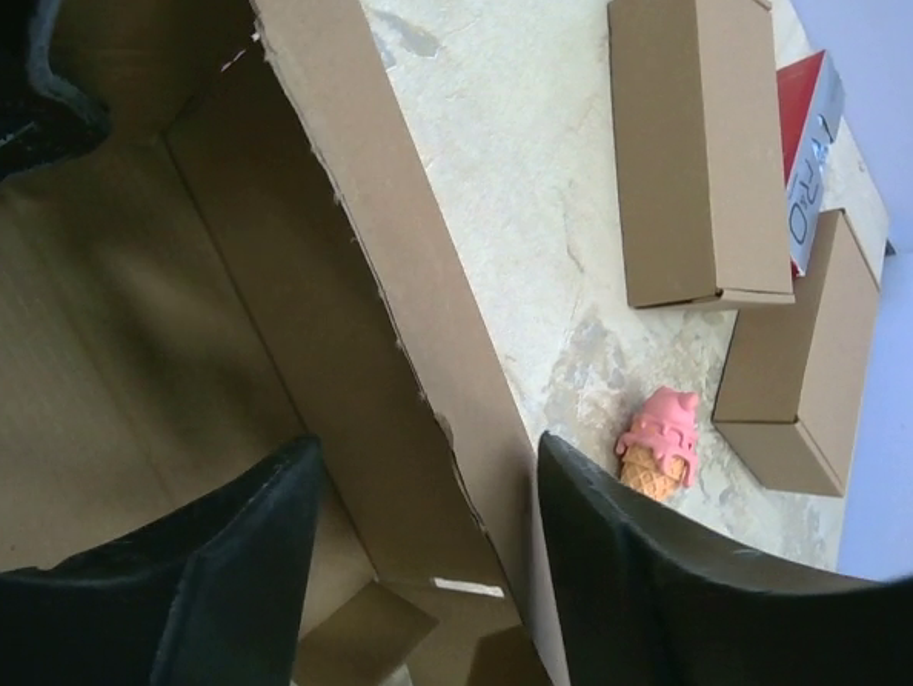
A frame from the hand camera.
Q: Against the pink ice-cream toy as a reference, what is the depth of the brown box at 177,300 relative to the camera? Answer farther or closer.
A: closer
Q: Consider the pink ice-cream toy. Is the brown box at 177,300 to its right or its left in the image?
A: left
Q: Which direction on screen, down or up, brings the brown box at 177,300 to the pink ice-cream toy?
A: down
